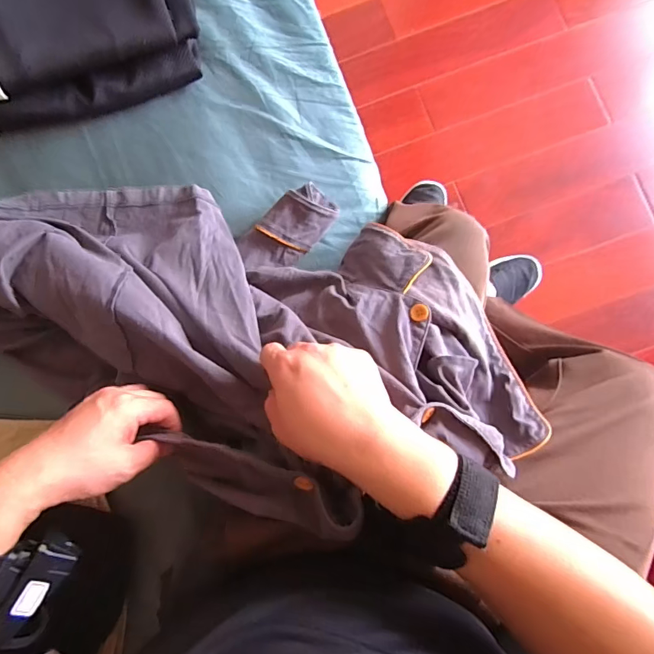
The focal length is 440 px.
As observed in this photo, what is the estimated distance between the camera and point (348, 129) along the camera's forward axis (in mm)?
537

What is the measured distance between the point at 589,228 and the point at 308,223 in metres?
0.792

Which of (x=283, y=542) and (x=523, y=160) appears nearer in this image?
(x=283, y=542)

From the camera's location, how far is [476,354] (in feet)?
1.336

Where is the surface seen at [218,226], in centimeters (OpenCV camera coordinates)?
(-11.9, -10.8, 46.0)

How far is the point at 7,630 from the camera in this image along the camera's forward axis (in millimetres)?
280

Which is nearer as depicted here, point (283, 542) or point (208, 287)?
point (283, 542)

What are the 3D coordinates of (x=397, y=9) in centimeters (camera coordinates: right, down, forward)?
(15.7, -73.9, 102.7)

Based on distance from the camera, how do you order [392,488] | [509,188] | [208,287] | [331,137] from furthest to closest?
1. [509,188]
2. [331,137]
3. [208,287]
4. [392,488]

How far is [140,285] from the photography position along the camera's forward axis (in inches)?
15.52

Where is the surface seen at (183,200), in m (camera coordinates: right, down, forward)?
(-0.160, -0.139, 0.465)

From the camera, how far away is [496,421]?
1.399 feet

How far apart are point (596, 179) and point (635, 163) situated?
113mm

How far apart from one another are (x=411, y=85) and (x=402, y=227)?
0.704 metres

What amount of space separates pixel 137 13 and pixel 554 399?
612 mm

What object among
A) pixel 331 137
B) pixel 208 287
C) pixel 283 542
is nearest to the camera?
pixel 283 542

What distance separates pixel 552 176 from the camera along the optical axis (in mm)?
1011

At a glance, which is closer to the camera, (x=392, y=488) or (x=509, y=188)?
(x=392, y=488)

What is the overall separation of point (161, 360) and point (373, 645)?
0.886ft

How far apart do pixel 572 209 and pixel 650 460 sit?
68.7 cm

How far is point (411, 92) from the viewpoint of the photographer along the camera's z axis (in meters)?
1.019

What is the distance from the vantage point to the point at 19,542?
0.954 feet

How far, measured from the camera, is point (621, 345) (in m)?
0.983
